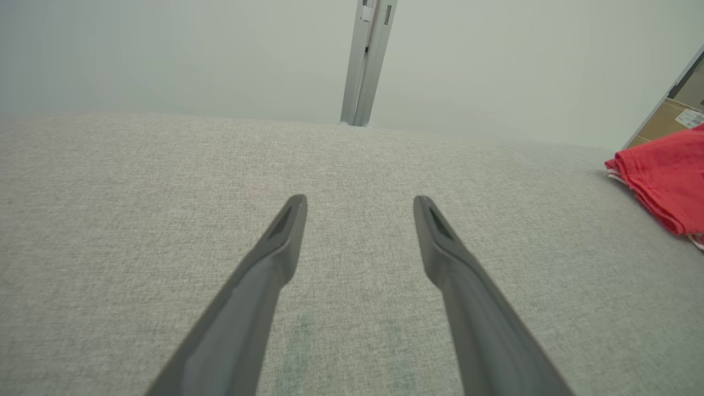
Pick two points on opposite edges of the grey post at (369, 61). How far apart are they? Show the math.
Actual size: about 7.6 cm
Edge pixels: (349, 58), (382, 64)
Size in pixels = sqrt((382 - 349)^2 + (64 - 58)^2) = 34 px
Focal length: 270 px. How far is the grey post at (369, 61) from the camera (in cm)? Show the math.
Distance from the camera = focal length * actual size / size in pixels = 270 * 7.6 / 34 = 60.4 cm
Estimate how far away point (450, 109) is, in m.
0.71
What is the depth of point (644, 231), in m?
0.28
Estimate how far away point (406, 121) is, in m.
0.71
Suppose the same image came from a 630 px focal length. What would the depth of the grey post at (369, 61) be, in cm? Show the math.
Distance from the camera = focal length * actual size / size in pixels = 630 * 7.6 / 34 = 140.8 cm
